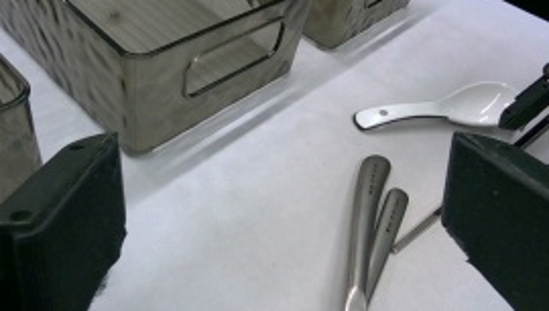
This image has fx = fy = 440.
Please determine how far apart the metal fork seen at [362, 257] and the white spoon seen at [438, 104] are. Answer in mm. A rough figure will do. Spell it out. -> one hundred fifty-four millimetres
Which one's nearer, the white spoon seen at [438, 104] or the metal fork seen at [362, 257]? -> the metal fork
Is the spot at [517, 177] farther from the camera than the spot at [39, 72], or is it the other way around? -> the spot at [39, 72]
